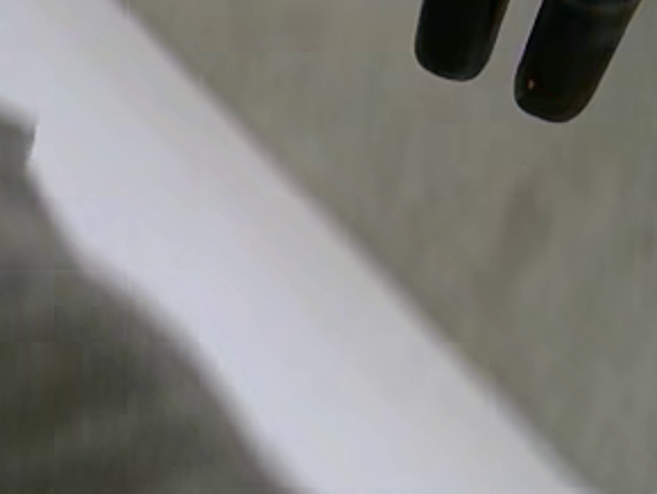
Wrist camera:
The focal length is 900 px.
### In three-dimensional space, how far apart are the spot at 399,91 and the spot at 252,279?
Approx. 23.4 cm

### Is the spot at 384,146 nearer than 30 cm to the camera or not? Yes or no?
No

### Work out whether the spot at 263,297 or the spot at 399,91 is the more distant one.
The spot at 399,91

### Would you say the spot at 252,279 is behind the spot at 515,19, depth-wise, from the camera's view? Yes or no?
No

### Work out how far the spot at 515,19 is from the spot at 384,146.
Approx. 12.8 cm

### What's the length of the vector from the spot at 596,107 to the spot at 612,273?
Approx. 11.2 cm

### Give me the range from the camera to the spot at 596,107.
Approx. 64.2 cm

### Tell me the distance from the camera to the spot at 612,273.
Approx. 63.4 cm

